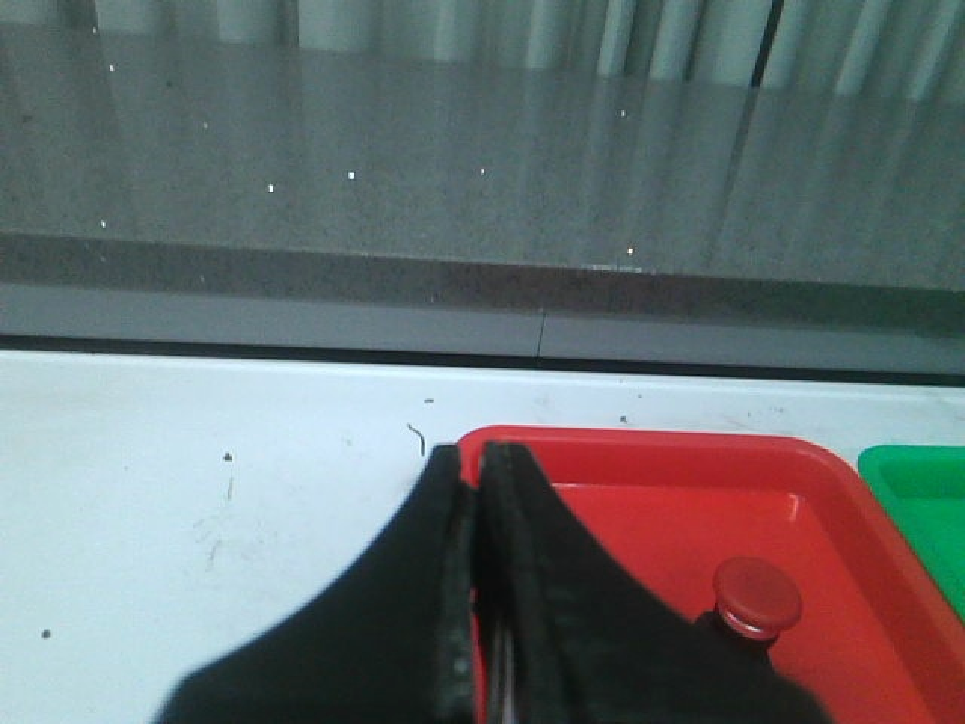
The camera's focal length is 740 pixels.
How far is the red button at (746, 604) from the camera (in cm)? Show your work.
Physical size ~ 3.6 cm
Edges: (727, 624), (781, 570)
Size in pixels = sqrt((781 - 727)**2 + (624 - 570)**2) = 76 px
Depth = focal length * physical size / size in pixels = 740 * 3.6 / 76 = 35.1 cm
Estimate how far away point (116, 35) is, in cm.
104.1
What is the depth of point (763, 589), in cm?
33.0
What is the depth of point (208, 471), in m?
0.47
